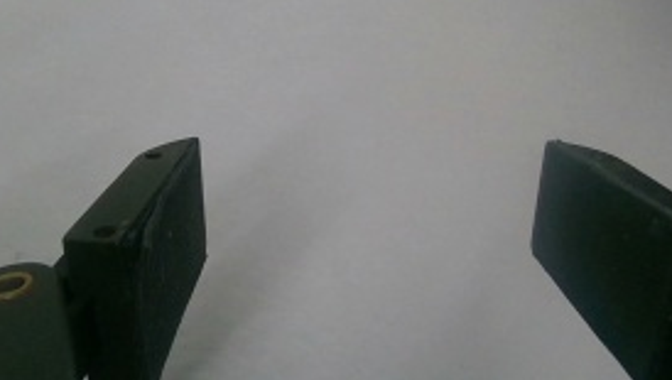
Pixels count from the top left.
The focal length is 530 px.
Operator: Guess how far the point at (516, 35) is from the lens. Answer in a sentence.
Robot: The z-distance from the camera to the point at (516, 35) is 9.1 inches.
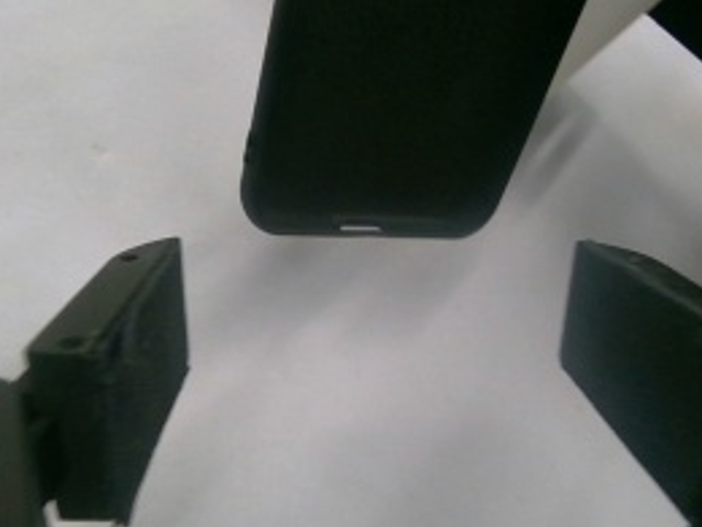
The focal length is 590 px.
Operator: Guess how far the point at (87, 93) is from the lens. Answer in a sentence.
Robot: The z-distance from the camera to the point at (87, 93) is 7.9 inches.
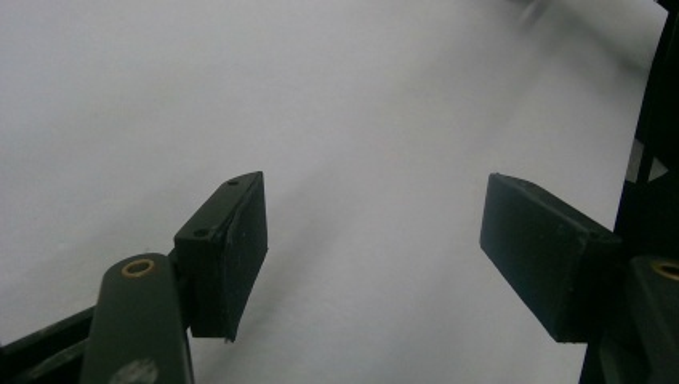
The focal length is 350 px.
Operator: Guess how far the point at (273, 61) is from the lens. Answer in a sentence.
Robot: The z-distance from the camera to the point at (273, 61) is 7.7 inches.
